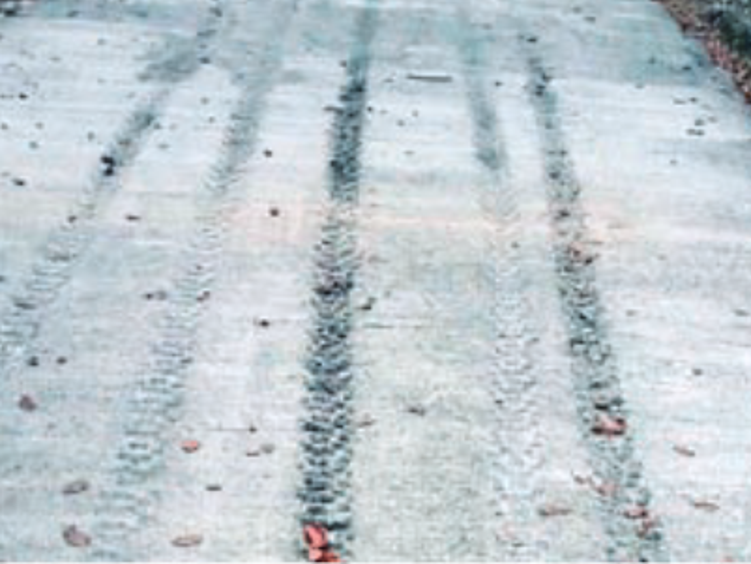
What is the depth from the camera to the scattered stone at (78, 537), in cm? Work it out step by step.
Edge pixels: (62, 537), (90, 537)
Actual size across the line of sight ≈ 10.0 cm
Apparent size = 90 - 62 = 28 px
Focal length ≈ 1530 px
Depth = focal length · actual size / apparent size = 1530 · 10.0 / 28 = 546.4 cm
